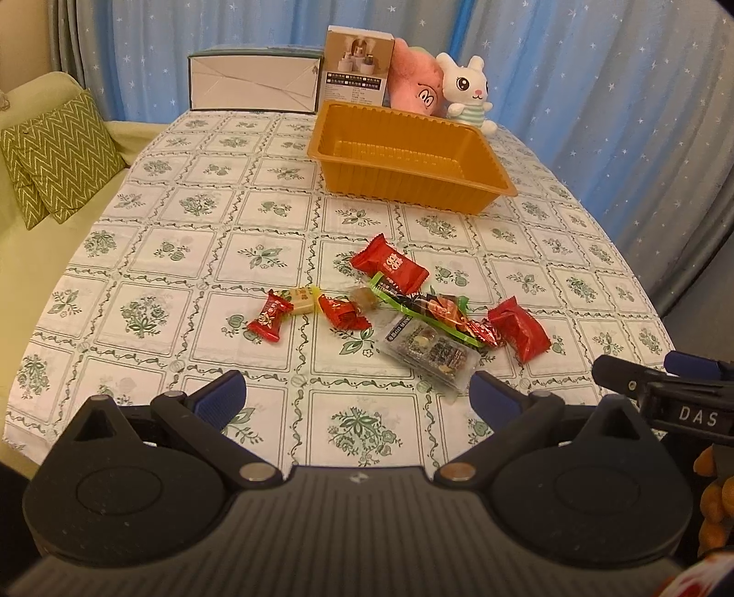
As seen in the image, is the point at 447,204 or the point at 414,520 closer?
the point at 414,520

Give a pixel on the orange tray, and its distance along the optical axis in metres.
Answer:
(408,156), 0.543 metres

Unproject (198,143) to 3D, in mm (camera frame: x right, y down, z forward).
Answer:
(-266, -245, 490)

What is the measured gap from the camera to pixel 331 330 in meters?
0.298

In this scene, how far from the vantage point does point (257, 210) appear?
396mm

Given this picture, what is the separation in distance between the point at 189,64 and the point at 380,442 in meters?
0.726

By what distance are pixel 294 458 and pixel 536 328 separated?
244mm

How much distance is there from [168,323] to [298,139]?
393mm

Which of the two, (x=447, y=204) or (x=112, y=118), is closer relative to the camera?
(x=447, y=204)

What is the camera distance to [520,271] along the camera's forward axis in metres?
0.395

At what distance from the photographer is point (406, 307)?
0.290 meters

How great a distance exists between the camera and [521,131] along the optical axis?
0.881 meters

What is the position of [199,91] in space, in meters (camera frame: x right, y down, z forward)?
(-0.327, -0.409, 0.564)

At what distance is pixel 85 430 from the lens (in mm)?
64

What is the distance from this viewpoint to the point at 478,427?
25.2cm

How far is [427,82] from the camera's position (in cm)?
62.1

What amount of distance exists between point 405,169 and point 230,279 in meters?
0.232

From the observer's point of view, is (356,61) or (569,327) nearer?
(569,327)
